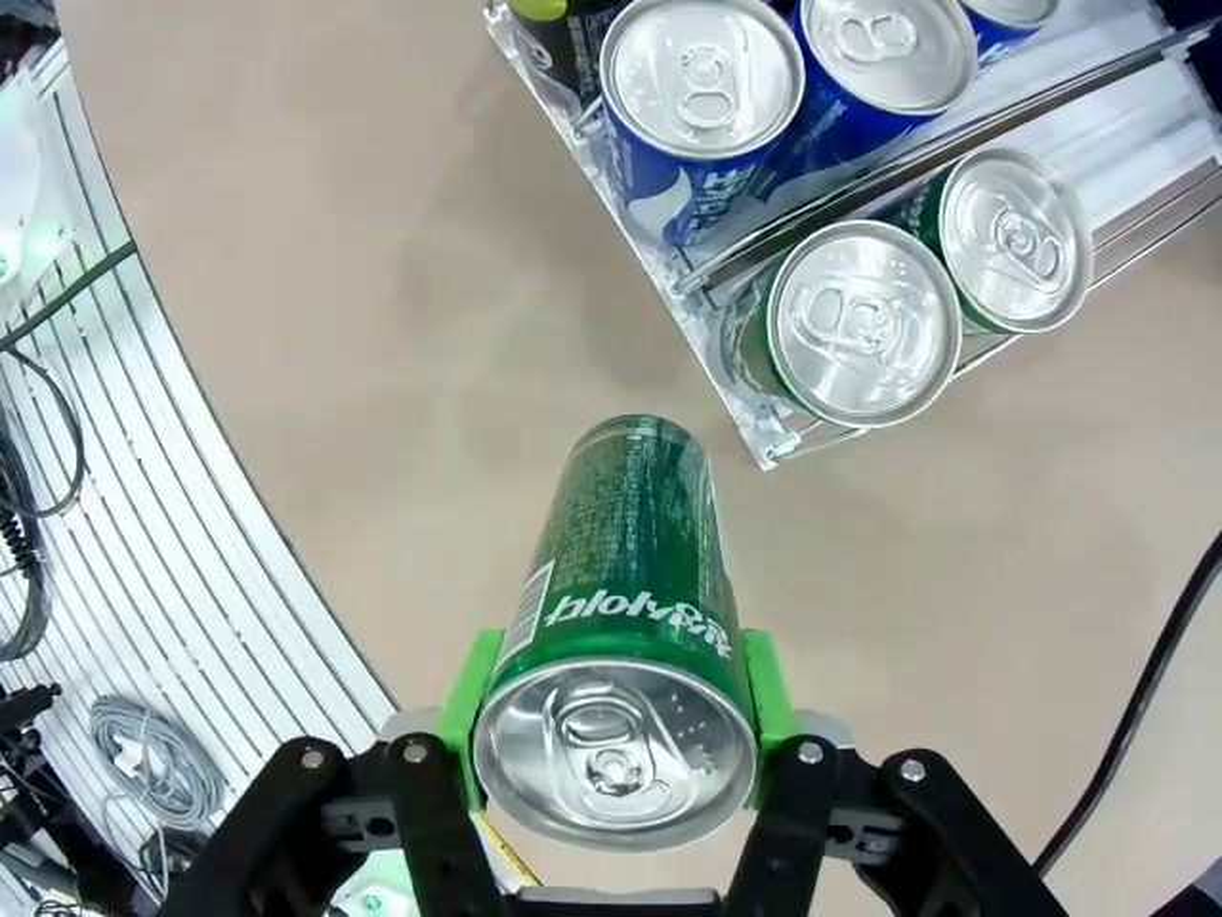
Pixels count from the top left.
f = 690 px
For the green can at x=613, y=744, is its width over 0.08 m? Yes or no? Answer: No
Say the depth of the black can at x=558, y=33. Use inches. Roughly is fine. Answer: 7 in
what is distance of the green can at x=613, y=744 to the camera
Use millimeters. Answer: 107 mm
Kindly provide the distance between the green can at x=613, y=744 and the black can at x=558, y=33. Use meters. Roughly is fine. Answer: 0.21 m
